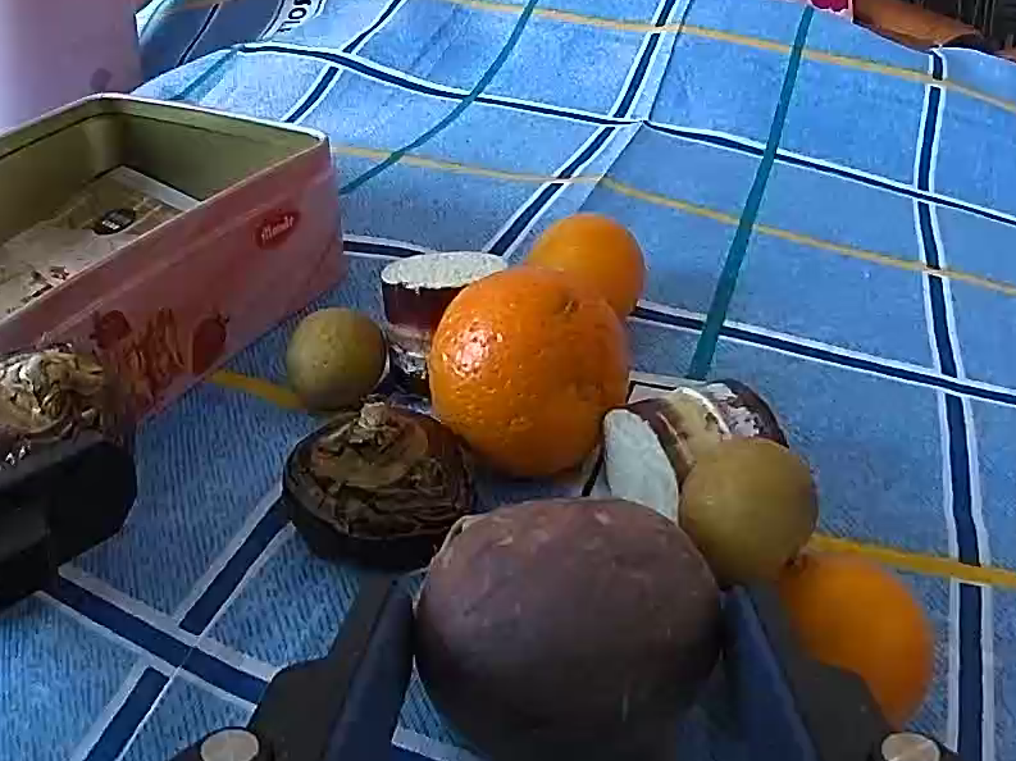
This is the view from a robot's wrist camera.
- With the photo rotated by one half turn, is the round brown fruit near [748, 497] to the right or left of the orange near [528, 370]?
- Left.
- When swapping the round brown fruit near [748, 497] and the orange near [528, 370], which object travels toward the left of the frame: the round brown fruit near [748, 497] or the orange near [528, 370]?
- The round brown fruit.
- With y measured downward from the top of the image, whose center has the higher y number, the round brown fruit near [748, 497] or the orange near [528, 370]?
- The round brown fruit.
